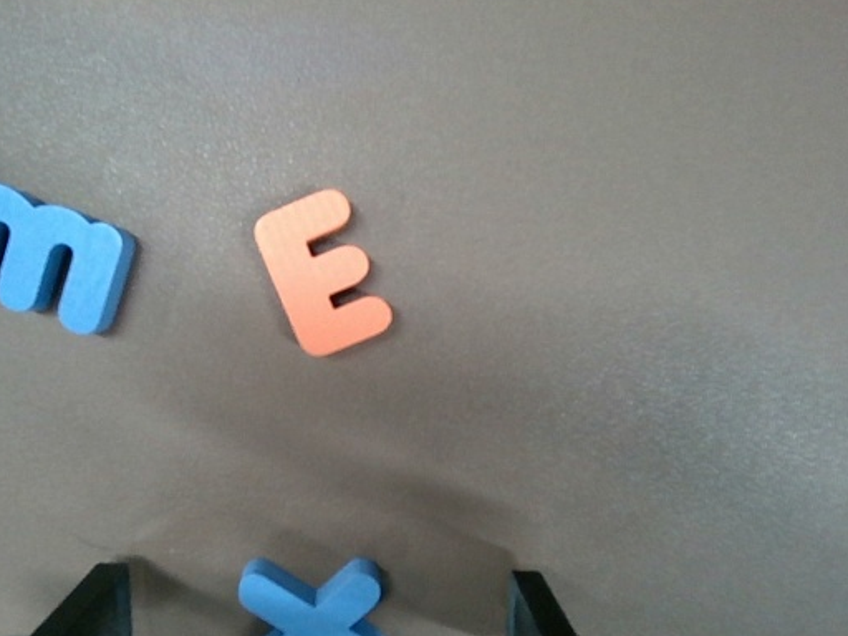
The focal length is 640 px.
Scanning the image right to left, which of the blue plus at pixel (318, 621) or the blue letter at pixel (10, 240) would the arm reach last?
the blue letter

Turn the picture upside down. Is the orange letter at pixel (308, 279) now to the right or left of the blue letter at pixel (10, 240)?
left

